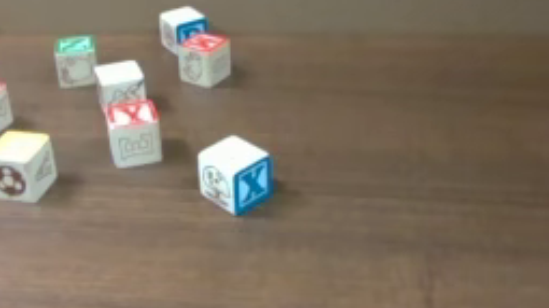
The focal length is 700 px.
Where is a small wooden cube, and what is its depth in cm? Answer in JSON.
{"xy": [235, 164], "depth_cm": 39.5}
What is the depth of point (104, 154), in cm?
46.6
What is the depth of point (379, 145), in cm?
46.2
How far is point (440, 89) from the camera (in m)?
0.525
